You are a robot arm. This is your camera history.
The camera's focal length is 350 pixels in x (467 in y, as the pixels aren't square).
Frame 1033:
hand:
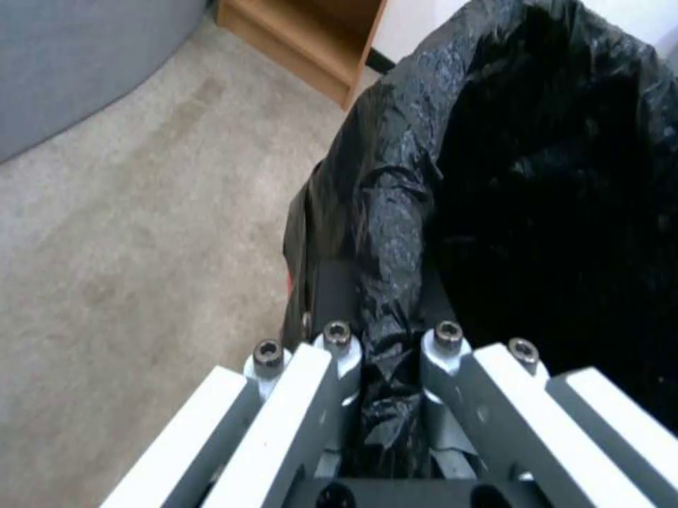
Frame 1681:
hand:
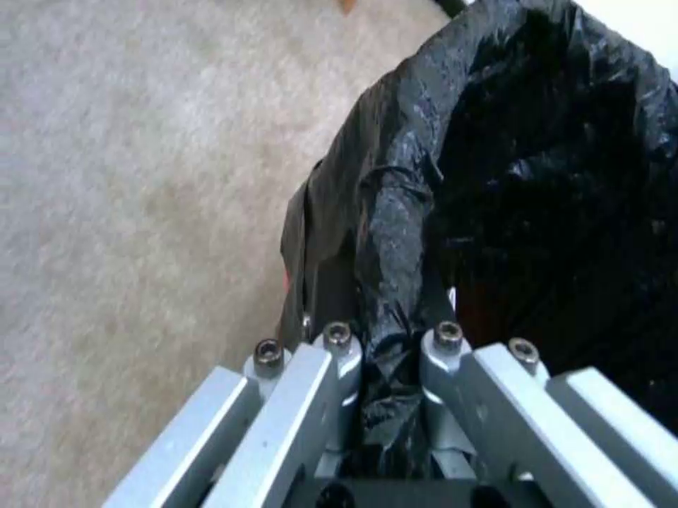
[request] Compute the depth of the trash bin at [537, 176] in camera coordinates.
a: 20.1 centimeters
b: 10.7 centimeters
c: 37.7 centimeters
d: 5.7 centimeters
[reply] a
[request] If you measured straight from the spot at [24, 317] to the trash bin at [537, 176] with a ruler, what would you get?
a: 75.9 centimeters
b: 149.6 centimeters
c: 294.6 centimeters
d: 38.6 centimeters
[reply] d
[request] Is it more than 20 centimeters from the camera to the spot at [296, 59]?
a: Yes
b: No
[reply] a
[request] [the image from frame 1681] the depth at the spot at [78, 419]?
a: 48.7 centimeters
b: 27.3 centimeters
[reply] b
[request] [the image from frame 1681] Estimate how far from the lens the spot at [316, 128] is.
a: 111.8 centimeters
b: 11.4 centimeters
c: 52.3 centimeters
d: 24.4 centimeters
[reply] c
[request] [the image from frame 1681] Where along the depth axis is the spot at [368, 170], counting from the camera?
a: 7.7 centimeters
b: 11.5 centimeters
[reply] b
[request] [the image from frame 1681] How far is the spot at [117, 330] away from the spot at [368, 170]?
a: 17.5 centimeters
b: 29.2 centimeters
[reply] b
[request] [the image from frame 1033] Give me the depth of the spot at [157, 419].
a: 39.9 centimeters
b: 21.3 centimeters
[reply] a
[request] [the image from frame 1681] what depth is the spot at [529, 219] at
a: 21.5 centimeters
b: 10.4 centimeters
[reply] a
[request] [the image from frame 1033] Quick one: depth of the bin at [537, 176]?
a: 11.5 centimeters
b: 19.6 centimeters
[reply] b
